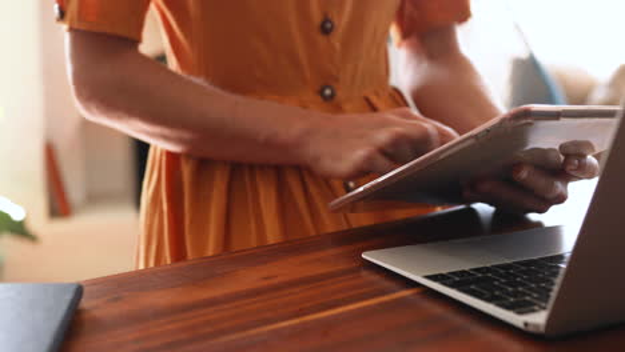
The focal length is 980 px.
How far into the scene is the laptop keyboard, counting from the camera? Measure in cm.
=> 97.9 cm
